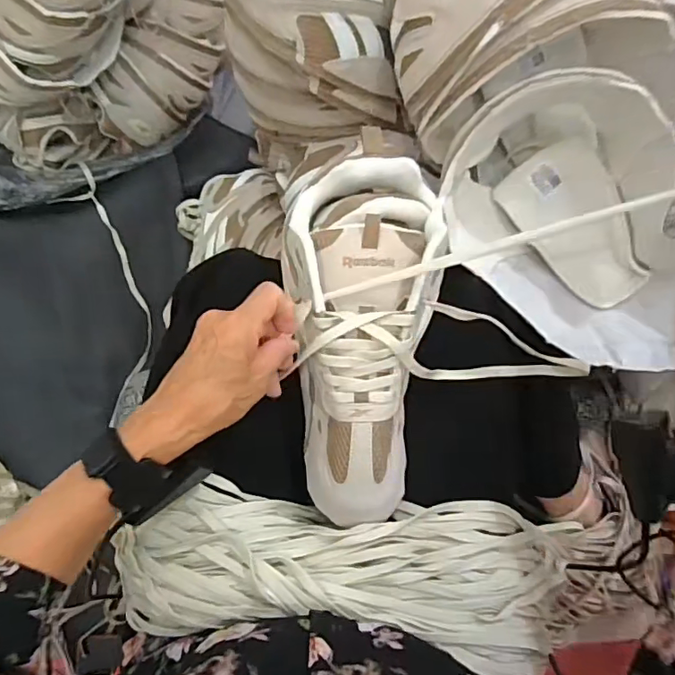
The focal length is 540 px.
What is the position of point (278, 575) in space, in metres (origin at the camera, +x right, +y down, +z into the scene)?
(-0.043, 0.174, 0.375)

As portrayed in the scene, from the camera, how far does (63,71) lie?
644 millimetres

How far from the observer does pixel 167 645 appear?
380 millimetres

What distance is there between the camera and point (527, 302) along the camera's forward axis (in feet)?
1.551

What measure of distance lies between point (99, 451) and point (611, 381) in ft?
2.102

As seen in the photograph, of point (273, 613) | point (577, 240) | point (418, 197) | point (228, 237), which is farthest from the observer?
point (228, 237)

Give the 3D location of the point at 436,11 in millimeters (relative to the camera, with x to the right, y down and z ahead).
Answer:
(69, -231, 435)

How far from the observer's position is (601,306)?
0.484 m

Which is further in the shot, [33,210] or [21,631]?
[33,210]

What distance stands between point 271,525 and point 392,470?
10.4 centimetres

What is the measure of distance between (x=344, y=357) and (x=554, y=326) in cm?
19.3

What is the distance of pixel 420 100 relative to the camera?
478mm

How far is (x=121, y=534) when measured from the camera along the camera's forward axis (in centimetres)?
41.8

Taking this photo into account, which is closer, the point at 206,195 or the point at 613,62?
the point at 613,62

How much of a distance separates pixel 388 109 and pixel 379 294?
22.7cm

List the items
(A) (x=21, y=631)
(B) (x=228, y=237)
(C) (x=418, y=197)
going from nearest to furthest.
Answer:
1. (A) (x=21, y=631)
2. (C) (x=418, y=197)
3. (B) (x=228, y=237)

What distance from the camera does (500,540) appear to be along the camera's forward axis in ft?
1.328

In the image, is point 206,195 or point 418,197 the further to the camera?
point 206,195

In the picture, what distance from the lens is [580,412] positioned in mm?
716

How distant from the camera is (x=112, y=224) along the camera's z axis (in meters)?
0.736

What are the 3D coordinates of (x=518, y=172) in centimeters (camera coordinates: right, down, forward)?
(15.1, -13.5, 49.9)

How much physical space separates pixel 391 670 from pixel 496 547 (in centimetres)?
13.5

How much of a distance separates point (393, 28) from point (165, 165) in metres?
0.426
